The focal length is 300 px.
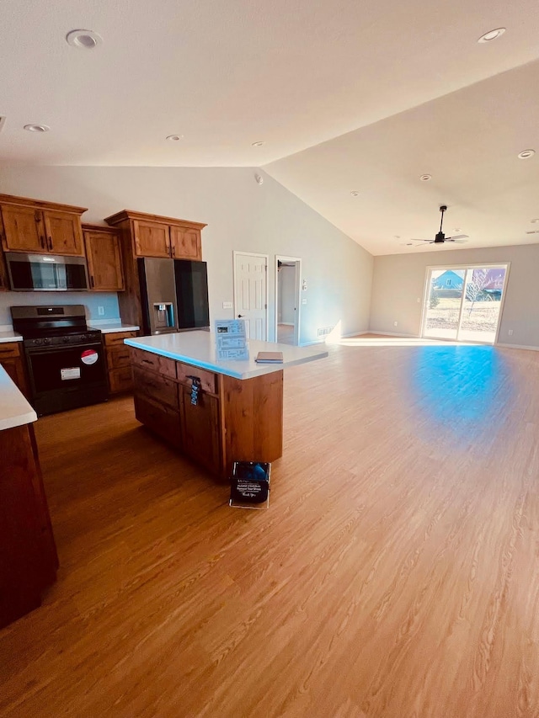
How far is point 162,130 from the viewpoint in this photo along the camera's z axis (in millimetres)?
2871

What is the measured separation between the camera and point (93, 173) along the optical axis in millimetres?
3895

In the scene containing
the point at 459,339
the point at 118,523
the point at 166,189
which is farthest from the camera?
the point at 459,339

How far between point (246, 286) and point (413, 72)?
3841 mm

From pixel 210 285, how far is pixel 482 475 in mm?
4526

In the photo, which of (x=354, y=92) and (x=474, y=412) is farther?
(x=474, y=412)

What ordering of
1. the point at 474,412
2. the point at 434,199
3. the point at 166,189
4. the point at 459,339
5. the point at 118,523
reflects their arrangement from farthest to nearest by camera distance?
the point at 459,339 → the point at 434,199 → the point at 166,189 → the point at 474,412 → the point at 118,523

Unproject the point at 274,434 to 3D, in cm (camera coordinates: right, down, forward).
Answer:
(4, 61, 245)

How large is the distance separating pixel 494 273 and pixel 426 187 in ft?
13.0

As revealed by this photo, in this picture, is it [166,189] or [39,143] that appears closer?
[39,143]

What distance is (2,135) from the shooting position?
252 centimetres

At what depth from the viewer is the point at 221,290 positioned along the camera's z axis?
5.46 meters

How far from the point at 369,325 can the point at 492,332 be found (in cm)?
337

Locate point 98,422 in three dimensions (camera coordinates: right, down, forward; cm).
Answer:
(-183, 68, 327)

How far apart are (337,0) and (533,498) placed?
3290 millimetres

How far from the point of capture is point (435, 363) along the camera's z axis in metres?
5.86

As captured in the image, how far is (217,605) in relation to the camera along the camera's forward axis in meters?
1.37

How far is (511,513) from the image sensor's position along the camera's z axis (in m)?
1.96

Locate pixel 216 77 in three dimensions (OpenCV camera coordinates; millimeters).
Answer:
(-372, -1961, 2117)

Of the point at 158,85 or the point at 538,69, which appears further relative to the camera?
the point at 538,69

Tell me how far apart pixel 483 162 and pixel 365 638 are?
5.52 m

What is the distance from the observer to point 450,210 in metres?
5.76

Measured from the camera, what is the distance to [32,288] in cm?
329
